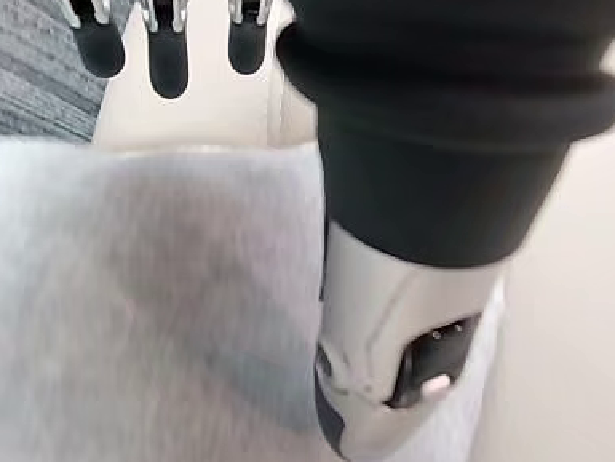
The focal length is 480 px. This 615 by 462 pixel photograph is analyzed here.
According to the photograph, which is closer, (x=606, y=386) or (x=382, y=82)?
(x=382, y=82)

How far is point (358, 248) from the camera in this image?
2.84 inches

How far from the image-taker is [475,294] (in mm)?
76

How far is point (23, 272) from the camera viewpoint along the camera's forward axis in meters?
0.084

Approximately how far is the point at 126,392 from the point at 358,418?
4.1 centimetres

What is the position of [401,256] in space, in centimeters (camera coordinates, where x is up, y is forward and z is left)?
(-0.3, 6.9, -1.2)

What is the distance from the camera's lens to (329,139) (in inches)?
2.55

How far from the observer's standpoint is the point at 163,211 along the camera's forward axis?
0.103 meters

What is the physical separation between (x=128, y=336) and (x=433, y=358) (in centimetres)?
5.1

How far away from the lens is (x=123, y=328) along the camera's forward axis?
0.084 meters

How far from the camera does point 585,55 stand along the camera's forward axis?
2.16 inches

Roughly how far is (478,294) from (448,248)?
14mm

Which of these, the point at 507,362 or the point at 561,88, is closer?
the point at 561,88

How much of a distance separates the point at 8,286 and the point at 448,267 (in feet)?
0.241

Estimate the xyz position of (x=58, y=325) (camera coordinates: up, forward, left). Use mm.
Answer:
(-16, 80, 43)

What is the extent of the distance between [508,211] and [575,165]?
9.0 centimetres

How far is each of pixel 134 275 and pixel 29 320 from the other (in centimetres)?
2.1

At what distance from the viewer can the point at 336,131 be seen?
6.3 cm

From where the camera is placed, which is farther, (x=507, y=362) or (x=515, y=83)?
(x=507, y=362)

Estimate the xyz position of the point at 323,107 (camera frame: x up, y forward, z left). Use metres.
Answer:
(0.016, 0.061, -0.002)

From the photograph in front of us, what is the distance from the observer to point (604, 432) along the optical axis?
0.123m
